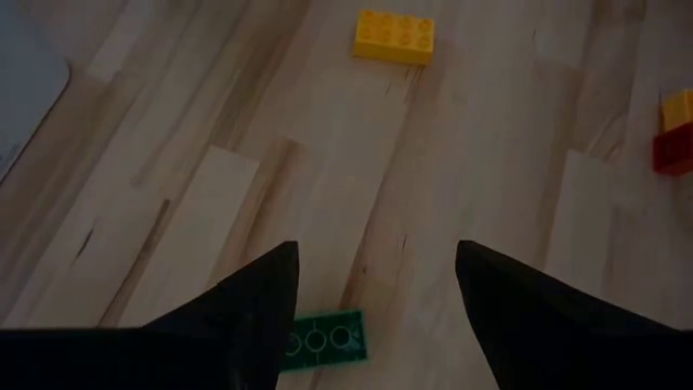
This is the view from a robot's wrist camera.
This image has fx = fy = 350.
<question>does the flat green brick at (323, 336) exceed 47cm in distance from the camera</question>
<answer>No</answer>
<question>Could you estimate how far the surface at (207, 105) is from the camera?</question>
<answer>27.8cm, roughly.</answer>
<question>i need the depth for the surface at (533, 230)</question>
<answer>Looks like 27.3cm.</answer>
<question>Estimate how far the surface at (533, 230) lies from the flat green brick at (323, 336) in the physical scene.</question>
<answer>It comes to 18.0cm.</answer>
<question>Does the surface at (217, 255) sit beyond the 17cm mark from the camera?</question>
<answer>Yes</answer>
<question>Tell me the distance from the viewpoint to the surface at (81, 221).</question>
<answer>The surface at (81, 221) sits about 24.9cm away.</answer>
